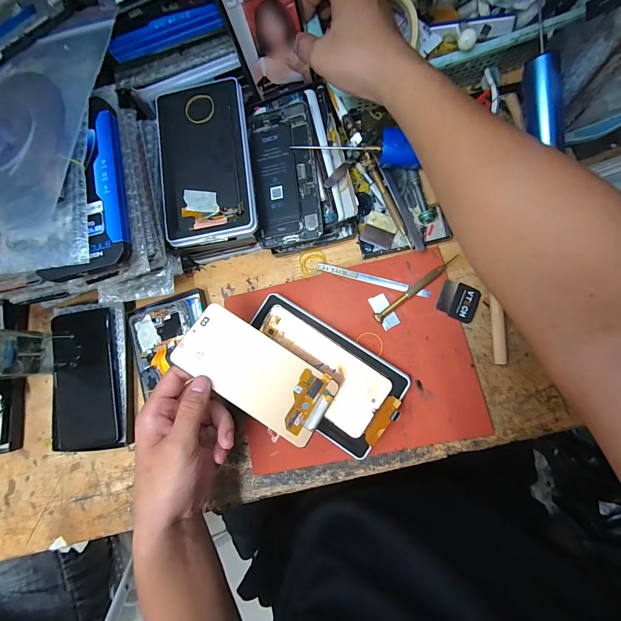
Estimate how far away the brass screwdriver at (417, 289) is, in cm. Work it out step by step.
Edges: (375, 320), (457, 254)
Real size across the view ~ 11.4 cm
Size in the image = sqrt((457 - 375)**2 + (320 - 254)**2) = 105 px
Focal length ~ 310 px
Depth = focal length * real size / size in the image = 310 * 11.4 / 105 = 33.7 cm
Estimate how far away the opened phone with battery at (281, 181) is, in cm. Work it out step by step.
Edges: (287, 95), (302, 243)
Real size across the view ~ 16.9 cm
Size in the image = sqrt((302 - 287)**2 + (243 - 95)**2) = 149 px
Depth = focal length * real size / size in the image = 310 * 16.9 / 149 = 35.2 cm
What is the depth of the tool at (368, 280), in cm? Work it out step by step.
Edges: (316, 266), (431, 294)
Real size across the view ~ 13.3 cm
Size in the image = sqrt((431 - 316)**2 + (294 - 266)**2) = 118 px
Depth = focal length * real size / size in the image = 310 * 13.3 / 118 = 34.9 cm
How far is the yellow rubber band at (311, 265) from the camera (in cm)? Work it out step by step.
Edges: (299, 261), (326, 261)
Real size across the view ~ 3.3 cm
Size in the image = 326 - 299 = 27 px
Depth = focal length * real size / size in the image = 310 * 3.3 / 27 = 37.9 cm
